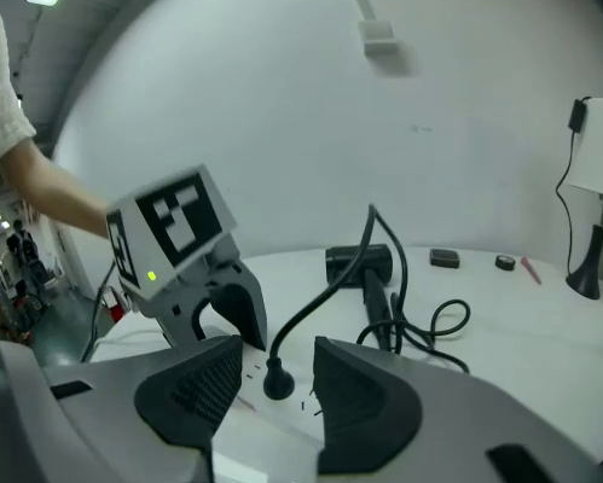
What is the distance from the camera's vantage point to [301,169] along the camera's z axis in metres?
0.492

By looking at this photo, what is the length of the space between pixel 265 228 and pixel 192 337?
1.540ft

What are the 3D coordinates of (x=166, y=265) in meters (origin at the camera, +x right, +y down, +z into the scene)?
(-0.083, 0.014, 0.094)

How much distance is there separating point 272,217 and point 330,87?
40.5 centimetres

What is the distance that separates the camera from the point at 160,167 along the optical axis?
0.601m

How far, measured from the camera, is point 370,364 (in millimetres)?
60

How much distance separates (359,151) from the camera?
1.458 feet

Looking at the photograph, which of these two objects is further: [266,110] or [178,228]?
[266,110]

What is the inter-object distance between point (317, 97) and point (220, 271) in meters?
0.505

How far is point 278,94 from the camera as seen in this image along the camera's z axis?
0.437 m

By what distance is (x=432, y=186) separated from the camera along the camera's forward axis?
1.396ft

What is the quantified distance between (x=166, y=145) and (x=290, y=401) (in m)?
0.863

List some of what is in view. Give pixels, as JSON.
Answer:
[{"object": "plug", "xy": [277, 384]}]

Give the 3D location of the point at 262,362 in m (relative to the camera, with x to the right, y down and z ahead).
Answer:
(-0.040, 0.132, 0.172)

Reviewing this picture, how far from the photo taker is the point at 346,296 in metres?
0.301

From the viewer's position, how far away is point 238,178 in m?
0.542

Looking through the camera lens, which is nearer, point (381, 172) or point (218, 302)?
point (218, 302)

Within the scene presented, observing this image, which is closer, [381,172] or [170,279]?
[170,279]
